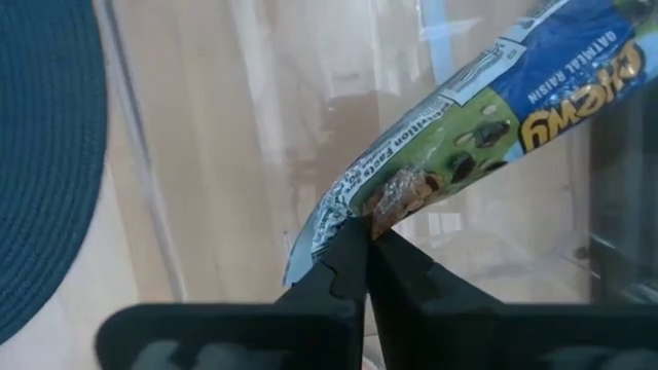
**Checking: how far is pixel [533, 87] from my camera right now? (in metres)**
Roughly 0.08 m

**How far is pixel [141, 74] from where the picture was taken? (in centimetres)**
Roughly 16 cm

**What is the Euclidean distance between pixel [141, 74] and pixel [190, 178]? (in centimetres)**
Roughly 6 cm

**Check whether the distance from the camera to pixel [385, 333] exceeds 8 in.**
No

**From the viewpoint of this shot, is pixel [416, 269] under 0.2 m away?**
Yes

